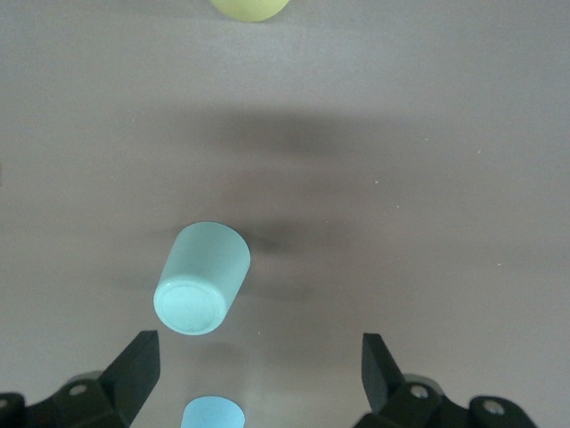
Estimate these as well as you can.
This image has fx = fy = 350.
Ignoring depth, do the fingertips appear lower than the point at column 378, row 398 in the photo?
No.
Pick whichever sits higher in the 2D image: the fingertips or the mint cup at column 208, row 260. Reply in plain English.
The mint cup at column 208, row 260 is higher in the 2D image.
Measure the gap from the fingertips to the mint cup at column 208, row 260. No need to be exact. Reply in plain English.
The mint cup at column 208, row 260 is 13 cm away.
